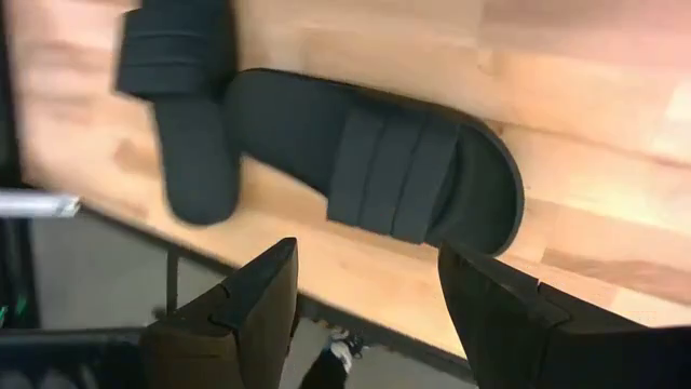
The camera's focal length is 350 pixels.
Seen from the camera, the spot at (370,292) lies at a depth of 30.1 cm.
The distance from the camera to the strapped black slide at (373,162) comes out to 22.0 cm.
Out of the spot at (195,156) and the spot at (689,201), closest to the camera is the spot at (689,201).
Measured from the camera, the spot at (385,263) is 29.0 cm away.
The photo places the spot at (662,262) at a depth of 21.5 cm.
